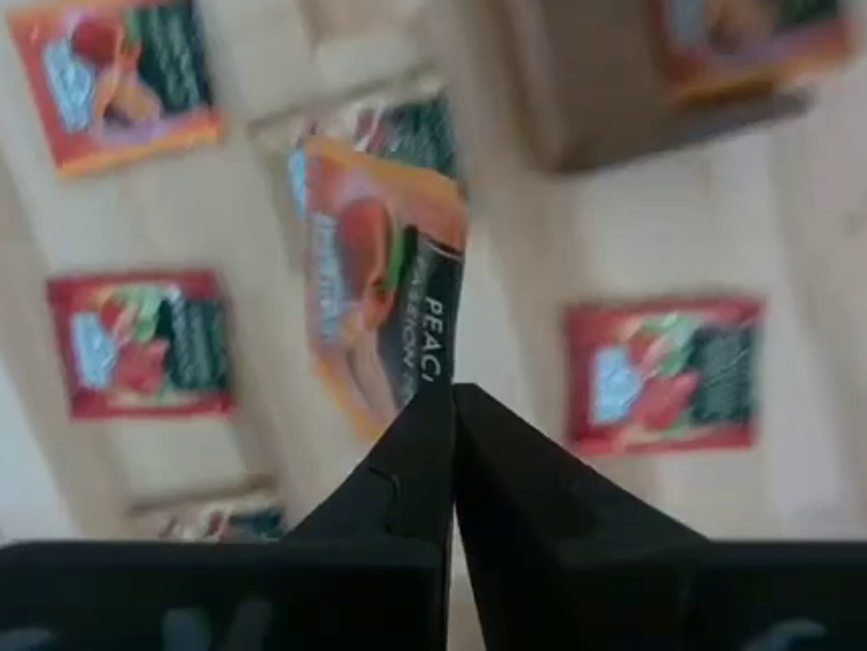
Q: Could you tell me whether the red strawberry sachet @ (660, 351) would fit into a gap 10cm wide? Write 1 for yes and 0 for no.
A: 1
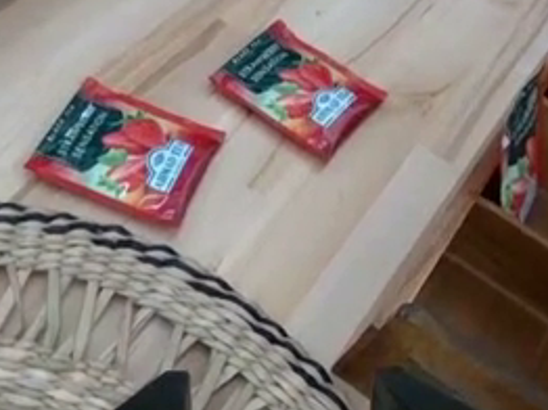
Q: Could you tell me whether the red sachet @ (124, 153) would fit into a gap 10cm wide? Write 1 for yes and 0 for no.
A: 1
